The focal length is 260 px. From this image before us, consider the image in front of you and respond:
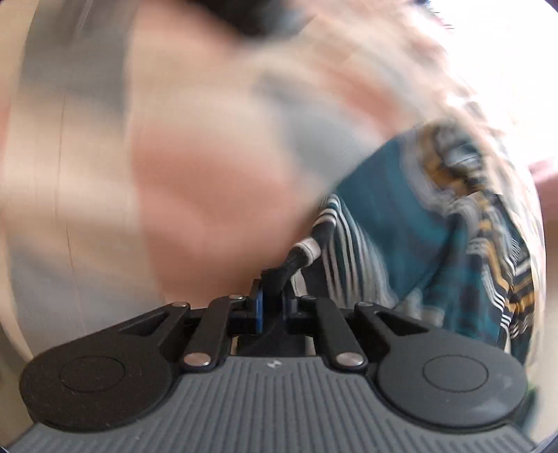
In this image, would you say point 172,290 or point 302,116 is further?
point 302,116

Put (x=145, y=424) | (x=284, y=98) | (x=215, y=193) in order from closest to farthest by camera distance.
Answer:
(x=145, y=424)
(x=215, y=193)
(x=284, y=98)

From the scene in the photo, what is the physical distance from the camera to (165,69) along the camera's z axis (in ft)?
0.699

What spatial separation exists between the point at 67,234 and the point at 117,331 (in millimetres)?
148

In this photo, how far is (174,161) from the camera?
20.4cm

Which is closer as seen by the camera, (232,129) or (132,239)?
(132,239)

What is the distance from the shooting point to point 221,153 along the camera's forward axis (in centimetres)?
22.2

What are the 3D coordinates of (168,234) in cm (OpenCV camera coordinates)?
(-8.2, 0.9, 18.9)

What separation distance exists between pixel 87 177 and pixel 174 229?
0.091 meters

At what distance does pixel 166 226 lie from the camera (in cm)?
18.9

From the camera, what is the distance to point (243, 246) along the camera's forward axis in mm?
208

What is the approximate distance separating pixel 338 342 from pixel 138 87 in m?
0.257

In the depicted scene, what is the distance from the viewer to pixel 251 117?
24.8 cm

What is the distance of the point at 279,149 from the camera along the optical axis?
0.251m

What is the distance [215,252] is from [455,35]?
2598 millimetres

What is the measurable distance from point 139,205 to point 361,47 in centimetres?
49.7

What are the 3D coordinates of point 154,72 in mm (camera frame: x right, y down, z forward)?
(-120, -150, 207)

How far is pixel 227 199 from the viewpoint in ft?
0.697

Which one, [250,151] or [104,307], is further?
[250,151]

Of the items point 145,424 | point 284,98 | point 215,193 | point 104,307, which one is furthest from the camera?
point 284,98

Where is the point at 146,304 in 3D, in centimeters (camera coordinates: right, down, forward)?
(-9.7, 6.2, 17.2)

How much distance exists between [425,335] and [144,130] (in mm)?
239

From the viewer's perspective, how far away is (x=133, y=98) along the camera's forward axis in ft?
0.639
